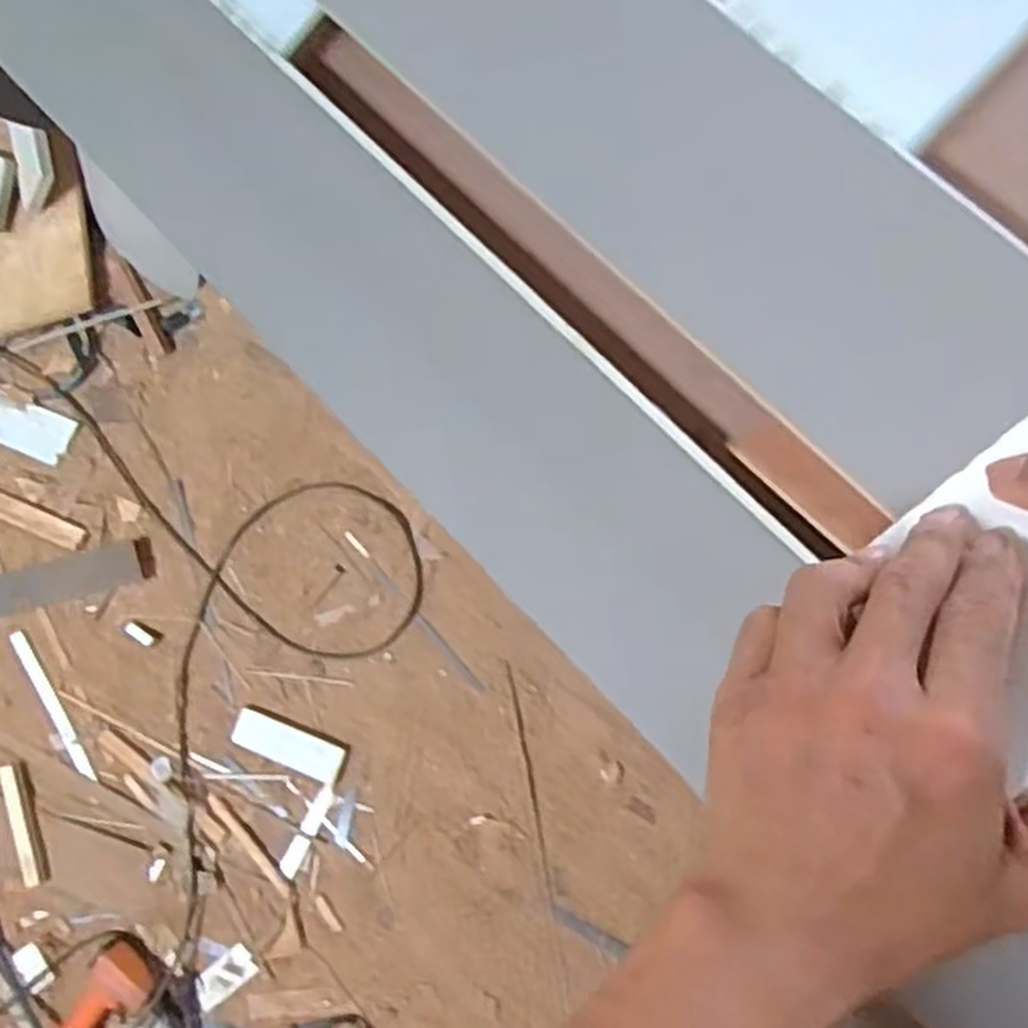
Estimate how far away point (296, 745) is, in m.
1.317
